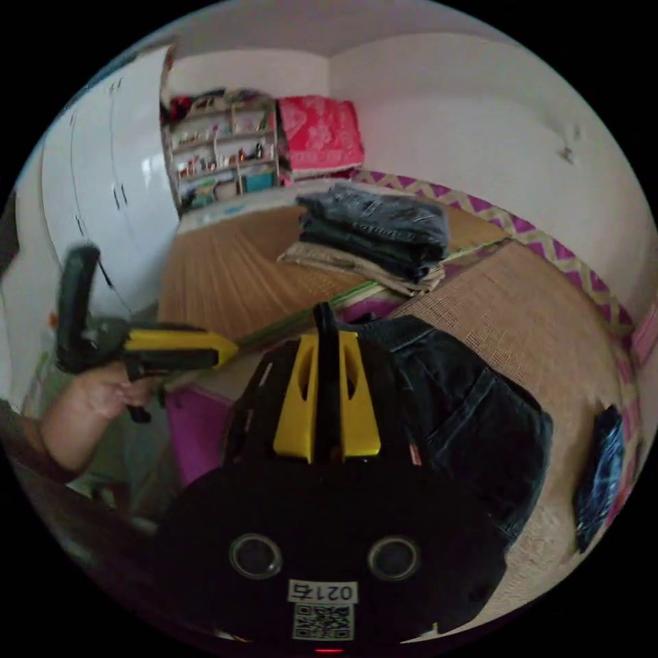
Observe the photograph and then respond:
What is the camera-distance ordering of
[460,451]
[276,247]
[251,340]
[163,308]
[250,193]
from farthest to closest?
[250,193], [276,247], [163,308], [251,340], [460,451]

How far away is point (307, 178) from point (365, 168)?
762mm

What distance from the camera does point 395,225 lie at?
0.375 m

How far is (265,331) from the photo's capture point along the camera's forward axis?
358 mm

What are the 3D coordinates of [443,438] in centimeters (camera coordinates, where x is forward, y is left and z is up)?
(22.7, -16.4, -14.9)

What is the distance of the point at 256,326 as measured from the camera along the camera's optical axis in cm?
37.7

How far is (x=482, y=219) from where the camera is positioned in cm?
120.3

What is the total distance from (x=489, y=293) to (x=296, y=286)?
57.5cm

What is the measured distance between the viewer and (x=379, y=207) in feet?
1.509

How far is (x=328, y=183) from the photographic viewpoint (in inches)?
69.60

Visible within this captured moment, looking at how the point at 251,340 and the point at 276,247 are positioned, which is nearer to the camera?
the point at 251,340

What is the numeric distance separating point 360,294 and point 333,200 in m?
0.304

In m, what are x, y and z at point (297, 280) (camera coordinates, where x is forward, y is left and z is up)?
(0.473, 0.081, 0.136)

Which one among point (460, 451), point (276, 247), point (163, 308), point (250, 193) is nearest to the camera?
point (460, 451)

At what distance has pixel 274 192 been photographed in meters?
1.543

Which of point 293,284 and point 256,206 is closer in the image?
point 293,284

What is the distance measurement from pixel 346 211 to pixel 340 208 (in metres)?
0.029

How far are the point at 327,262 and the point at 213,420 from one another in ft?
1.446

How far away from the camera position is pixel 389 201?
49.5 centimetres

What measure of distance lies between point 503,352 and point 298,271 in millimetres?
546

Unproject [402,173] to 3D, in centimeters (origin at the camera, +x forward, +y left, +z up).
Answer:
(160.6, -79.6, 176.0)

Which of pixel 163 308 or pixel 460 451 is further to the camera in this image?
pixel 163 308

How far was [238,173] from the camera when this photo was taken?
5.476 feet
